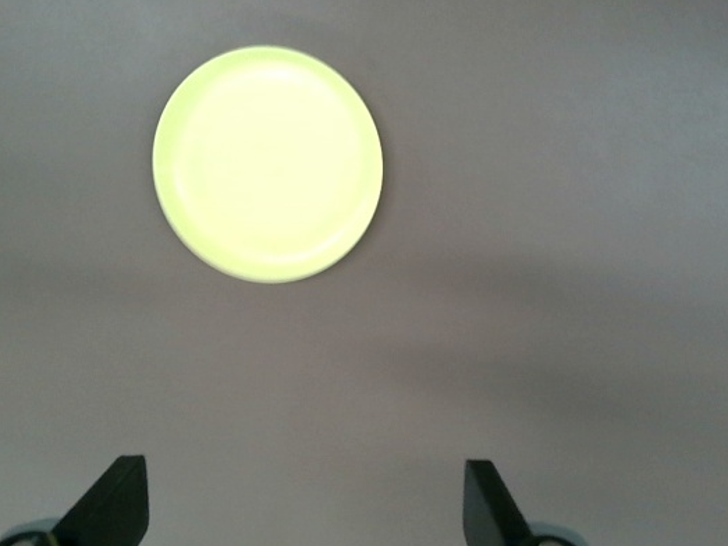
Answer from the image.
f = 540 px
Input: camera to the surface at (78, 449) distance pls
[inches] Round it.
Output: approx. 20 inches
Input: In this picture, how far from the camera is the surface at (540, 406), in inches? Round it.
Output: approx. 20 inches
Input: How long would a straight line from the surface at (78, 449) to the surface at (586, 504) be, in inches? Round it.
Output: approx. 20 inches
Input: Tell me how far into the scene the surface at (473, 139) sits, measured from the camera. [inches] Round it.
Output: approx. 17 inches
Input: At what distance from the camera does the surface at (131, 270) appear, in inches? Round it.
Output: approx. 18 inches
